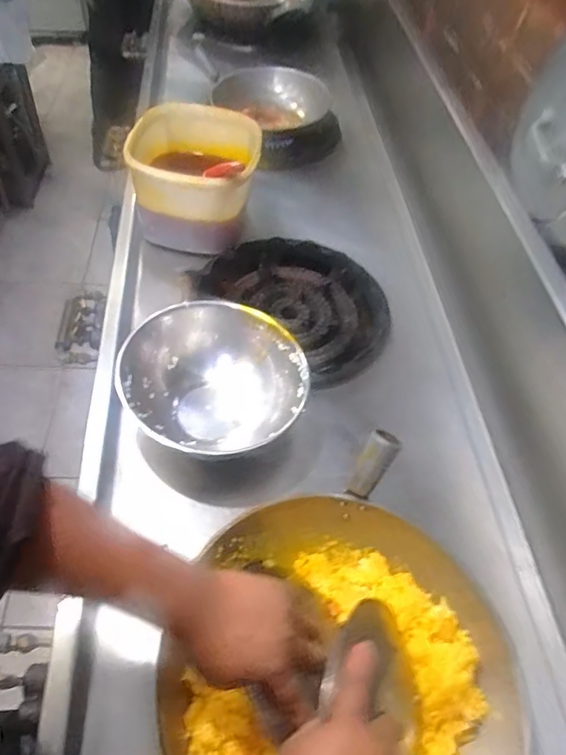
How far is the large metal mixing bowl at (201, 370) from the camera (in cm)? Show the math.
Edge pixels: (114, 379), (310, 379)
Real span: about 28.2 cm
Span in the image = 310 - 114 = 196 px
Focal length: about 510 px
Depth = focal length * real span / span in the image = 510 * 28.2 / 196 = 73.4 cm
